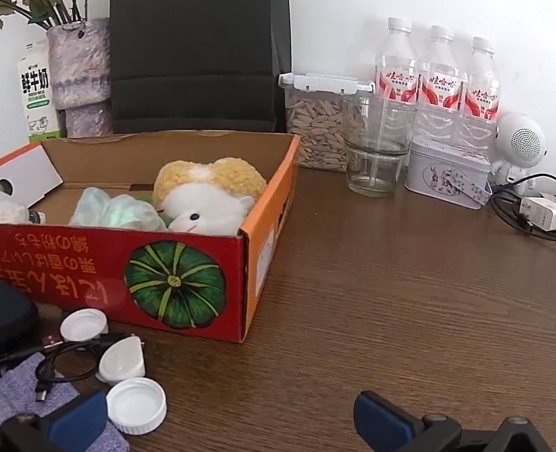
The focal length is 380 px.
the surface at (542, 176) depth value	48.9 cm
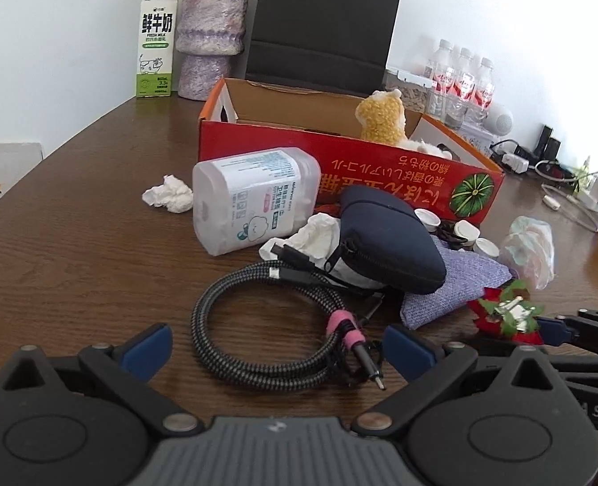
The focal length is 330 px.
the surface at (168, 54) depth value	53.2 cm
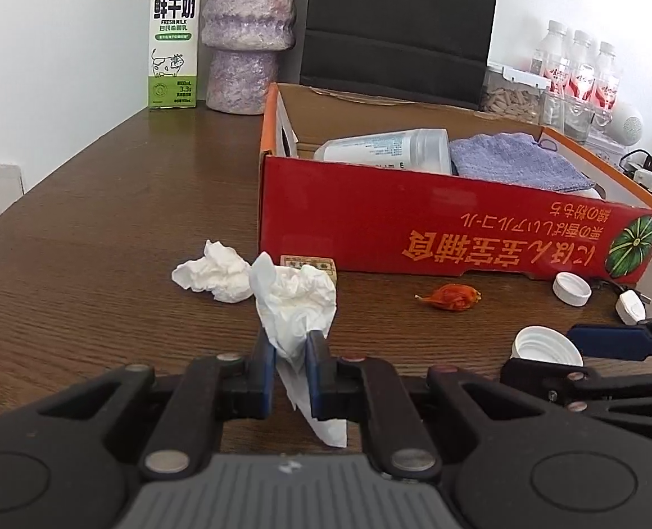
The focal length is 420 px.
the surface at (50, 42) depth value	55.7 cm
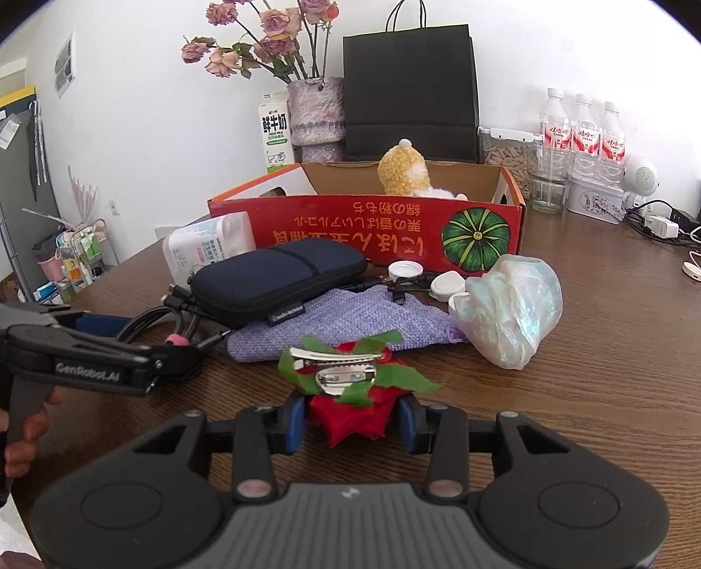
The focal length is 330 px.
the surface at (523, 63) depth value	42.9 cm
